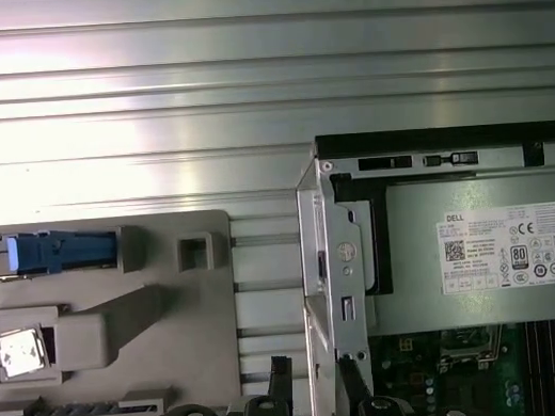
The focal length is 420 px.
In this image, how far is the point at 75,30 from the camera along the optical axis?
1.251 ft

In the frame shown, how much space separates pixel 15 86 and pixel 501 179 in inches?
15.58

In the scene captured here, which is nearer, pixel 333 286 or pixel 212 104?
pixel 333 286

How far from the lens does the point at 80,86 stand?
379 millimetres

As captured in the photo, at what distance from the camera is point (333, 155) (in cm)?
20.5

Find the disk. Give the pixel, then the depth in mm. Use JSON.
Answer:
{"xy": [65, 252], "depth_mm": 253}

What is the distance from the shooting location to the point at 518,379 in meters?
0.35

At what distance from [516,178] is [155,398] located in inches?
12.00

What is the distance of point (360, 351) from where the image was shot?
0.20 meters

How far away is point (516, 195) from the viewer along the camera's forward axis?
21.5 cm

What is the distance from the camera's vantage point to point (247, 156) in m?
0.38

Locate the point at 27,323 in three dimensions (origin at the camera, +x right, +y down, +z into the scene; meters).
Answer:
(-0.207, 0.096, 0.350)

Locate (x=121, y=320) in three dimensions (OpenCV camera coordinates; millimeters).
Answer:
(-95, 69, 258)

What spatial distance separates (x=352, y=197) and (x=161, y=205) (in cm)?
21.9

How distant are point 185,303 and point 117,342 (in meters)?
0.12

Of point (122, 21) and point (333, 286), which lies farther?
point (122, 21)

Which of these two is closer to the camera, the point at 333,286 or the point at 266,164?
the point at 333,286

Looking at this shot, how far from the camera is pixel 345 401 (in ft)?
0.40
